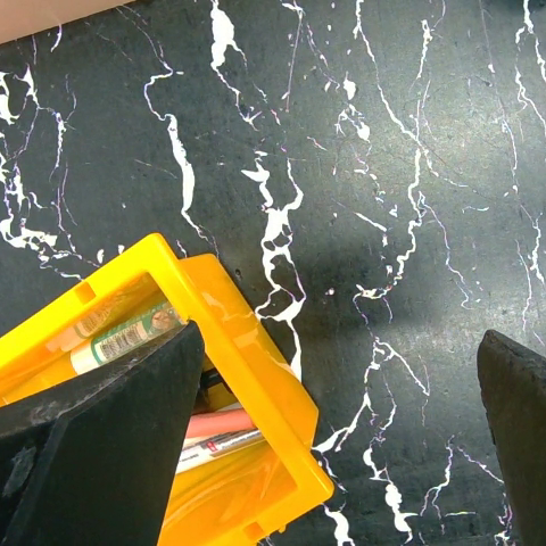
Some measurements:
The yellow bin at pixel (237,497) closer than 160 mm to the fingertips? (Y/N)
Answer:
Y.
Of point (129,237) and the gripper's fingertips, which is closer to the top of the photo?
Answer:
Point (129,237).
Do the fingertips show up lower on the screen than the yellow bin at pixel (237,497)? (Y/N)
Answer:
N.
